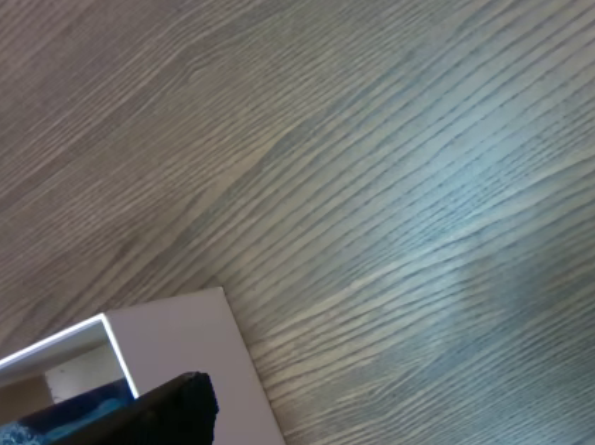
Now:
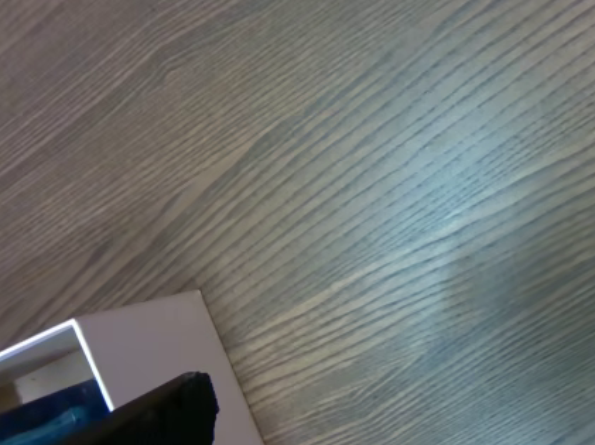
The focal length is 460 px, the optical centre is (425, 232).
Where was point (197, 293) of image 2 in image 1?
[219, 290]
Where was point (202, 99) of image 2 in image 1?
[226, 98]
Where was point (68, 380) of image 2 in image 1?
[95, 373]
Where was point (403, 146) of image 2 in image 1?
[424, 145]
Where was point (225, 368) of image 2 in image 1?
[245, 364]
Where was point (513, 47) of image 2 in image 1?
[536, 46]
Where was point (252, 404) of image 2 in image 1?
[272, 400]
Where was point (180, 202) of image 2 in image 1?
[203, 200]
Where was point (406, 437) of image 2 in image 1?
[424, 436]
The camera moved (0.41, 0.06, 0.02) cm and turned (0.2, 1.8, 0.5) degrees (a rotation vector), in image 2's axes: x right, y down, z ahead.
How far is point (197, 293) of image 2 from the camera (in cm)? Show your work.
Same point in image 1: (219, 290)
Lens distortion: small
With the camera's turn undone = (219, 290) rotated by (-0.2, -1.8, -0.5) degrees = (202, 294)
Shift in x = 202 − 197 = 5 px, too small to triangulate
Estimated depth ≈ 34.1 cm
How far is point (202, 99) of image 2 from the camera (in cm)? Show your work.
Same point in image 1: (226, 98)
Lens distortion: small
With the camera's turn undone = (226, 98) rotated by (-0.2, -1.8, -0.5) degrees = (208, 100)
Shift in x = 208 − 202 = 6 px, too small to triangulate
Estimated depth ≈ 34.1 cm
